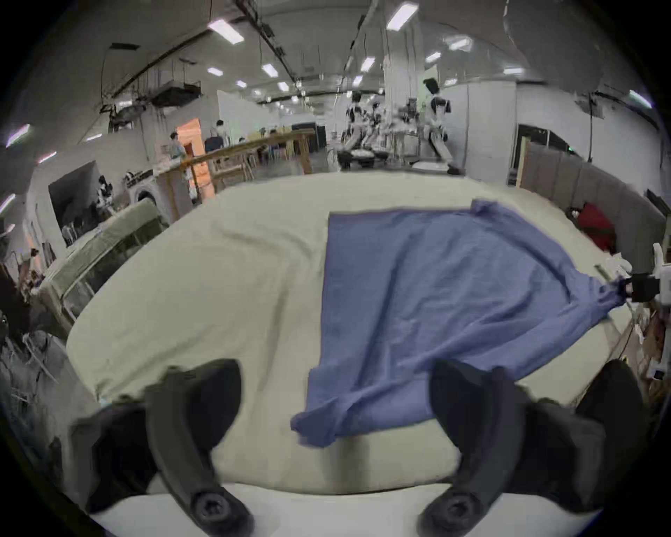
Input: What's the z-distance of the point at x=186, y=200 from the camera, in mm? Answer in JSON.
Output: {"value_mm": 2013}
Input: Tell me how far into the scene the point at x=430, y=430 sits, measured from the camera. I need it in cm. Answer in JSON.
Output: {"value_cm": 11.9}
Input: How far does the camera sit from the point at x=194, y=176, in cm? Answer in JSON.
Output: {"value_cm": 203.3}
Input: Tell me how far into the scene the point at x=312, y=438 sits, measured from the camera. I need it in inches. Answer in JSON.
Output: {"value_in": 4.6}
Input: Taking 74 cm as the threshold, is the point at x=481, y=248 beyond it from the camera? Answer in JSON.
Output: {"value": false}
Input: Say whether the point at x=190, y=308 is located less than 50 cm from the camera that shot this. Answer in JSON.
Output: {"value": true}
